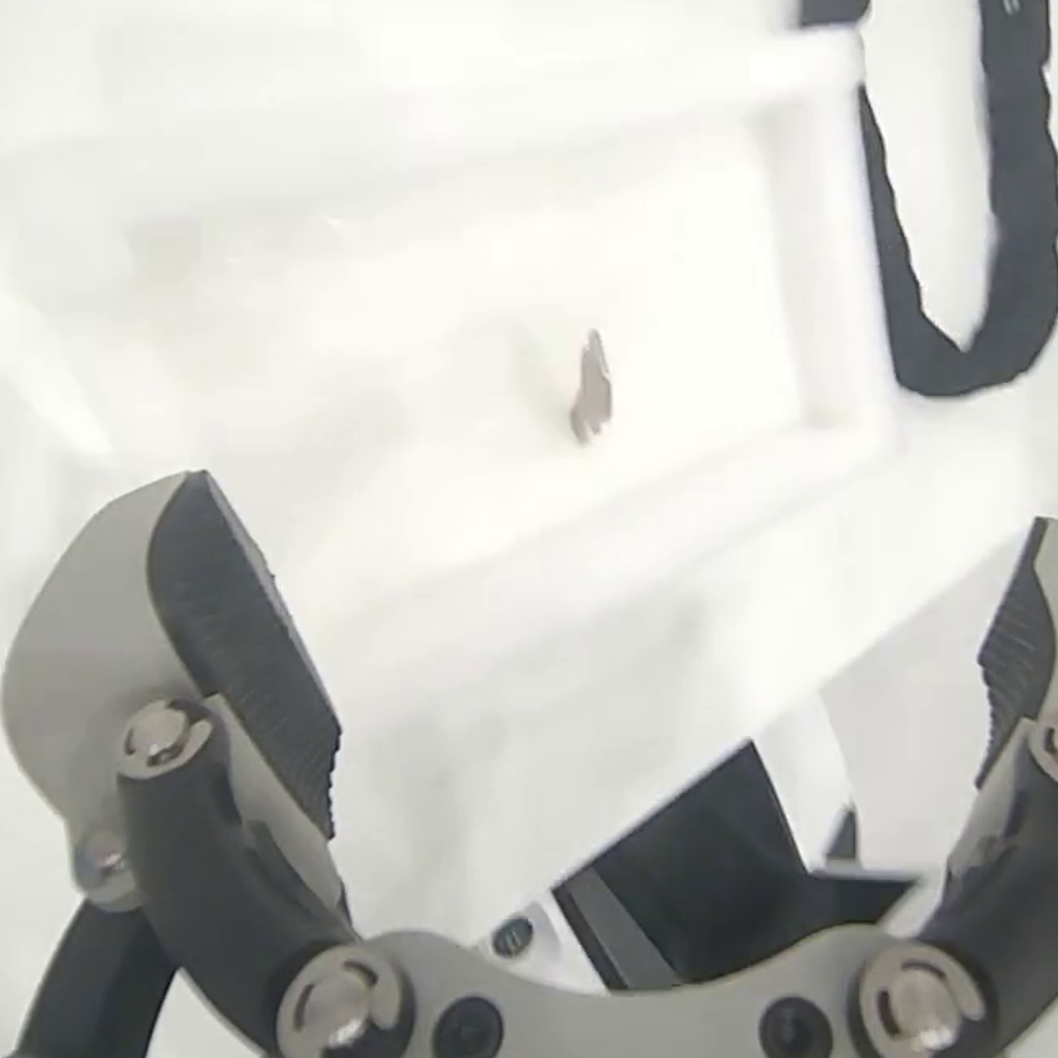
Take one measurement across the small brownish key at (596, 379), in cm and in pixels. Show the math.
True span ≈ 3.7 cm
Endpoints: (585, 446), (604, 340)
Span in the image = √((604 - 585)² + (446 - 340)²) = 108 px
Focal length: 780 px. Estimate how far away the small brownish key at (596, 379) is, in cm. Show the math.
Depth = focal length · true span / span in the image = 780 · 3.7 / 108 = 26.7 cm
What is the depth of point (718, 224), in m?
0.285
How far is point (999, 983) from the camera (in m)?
0.062
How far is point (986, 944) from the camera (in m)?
0.065
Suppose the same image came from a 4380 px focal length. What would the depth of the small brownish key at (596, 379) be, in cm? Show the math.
Depth = focal length · true span / span in the image = 4380 · 3.7 / 108 = 150.1 cm
